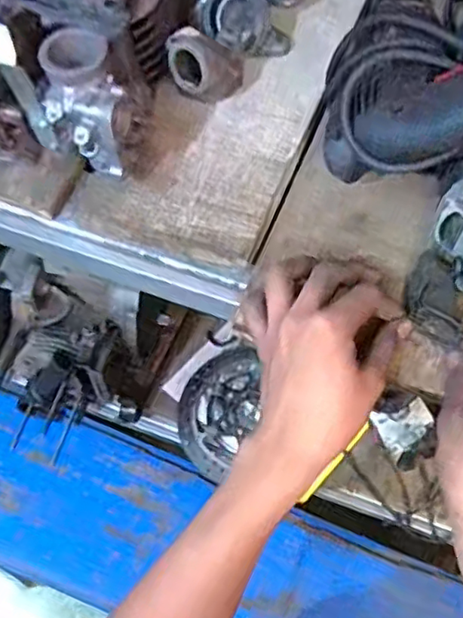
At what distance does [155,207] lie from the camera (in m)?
0.50

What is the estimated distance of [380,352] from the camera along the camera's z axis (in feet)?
1.30

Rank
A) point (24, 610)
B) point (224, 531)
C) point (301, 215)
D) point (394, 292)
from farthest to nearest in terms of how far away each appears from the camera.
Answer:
1. point (24, 610)
2. point (301, 215)
3. point (394, 292)
4. point (224, 531)

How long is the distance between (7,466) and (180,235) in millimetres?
691

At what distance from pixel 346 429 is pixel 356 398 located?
21 millimetres

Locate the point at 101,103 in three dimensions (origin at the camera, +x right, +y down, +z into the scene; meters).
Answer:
(-0.085, -0.135, 0.448)

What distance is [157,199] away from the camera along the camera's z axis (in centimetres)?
50.0

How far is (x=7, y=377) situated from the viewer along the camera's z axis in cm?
105.6

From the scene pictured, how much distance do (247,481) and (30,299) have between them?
615 mm

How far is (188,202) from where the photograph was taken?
49.5cm

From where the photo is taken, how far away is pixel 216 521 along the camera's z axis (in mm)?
370

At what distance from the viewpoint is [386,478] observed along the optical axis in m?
0.92

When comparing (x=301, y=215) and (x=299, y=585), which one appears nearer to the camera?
(x=301, y=215)

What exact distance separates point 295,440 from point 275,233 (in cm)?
17.9

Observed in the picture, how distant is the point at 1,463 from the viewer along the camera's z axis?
1.00 metres

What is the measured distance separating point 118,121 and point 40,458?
2.340 feet

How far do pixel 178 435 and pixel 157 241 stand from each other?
1.915 ft

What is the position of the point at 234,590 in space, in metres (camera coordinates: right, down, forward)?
(0.002, 0.184, 0.368)

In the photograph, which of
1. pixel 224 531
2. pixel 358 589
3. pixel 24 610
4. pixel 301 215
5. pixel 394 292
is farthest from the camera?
pixel 24 610

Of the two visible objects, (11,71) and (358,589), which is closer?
(11,71)

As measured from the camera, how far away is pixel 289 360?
1.261 ft

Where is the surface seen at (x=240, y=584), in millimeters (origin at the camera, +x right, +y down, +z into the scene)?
(5, 182, 372)

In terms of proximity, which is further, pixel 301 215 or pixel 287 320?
pixel 301 215
